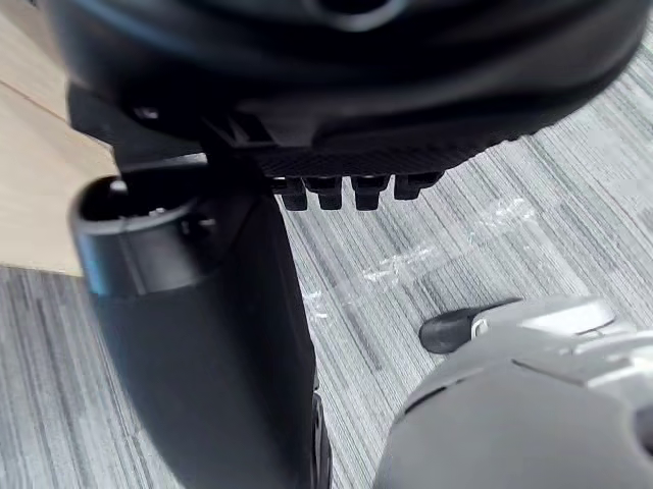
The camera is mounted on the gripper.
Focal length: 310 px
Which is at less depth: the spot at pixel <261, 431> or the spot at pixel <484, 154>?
The spot at pixel <261, 431>.
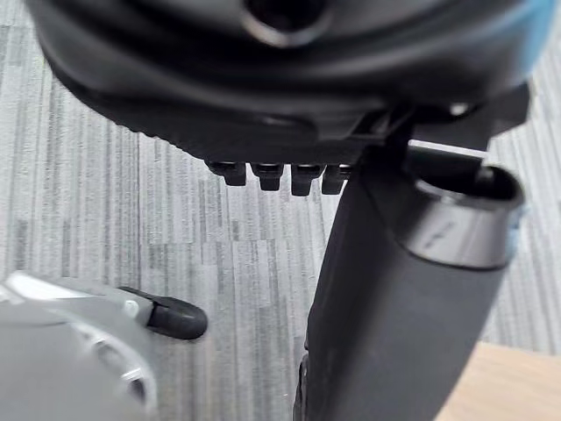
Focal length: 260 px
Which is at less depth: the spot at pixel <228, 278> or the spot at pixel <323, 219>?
The spot at pixel <228, 278>.
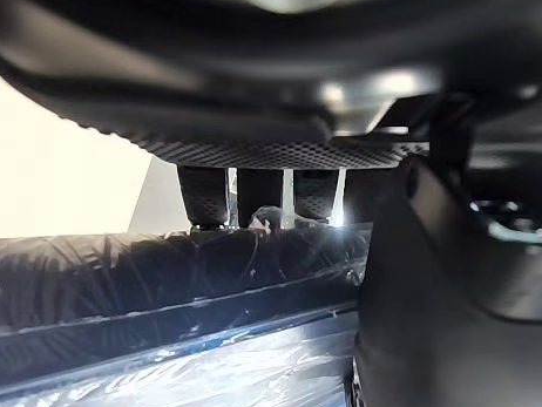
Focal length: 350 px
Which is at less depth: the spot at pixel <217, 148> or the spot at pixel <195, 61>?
The spot at pixel <195, 61>.
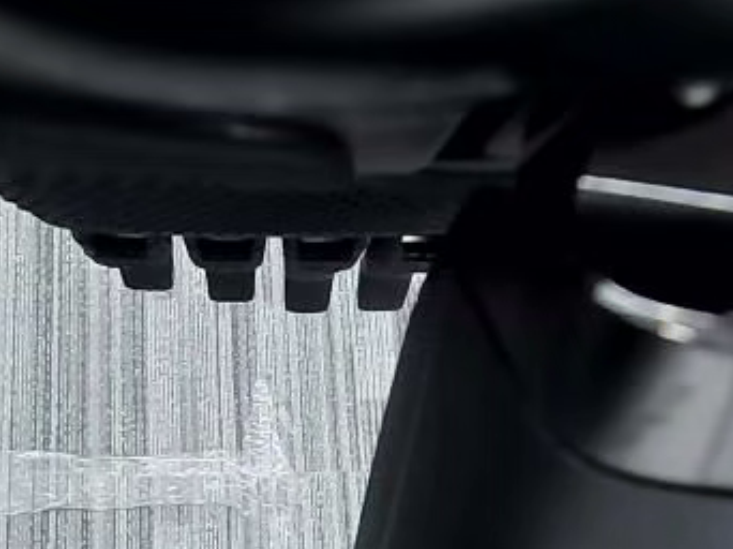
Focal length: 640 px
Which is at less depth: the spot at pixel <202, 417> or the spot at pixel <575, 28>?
The spot at pixel <575, 28>.
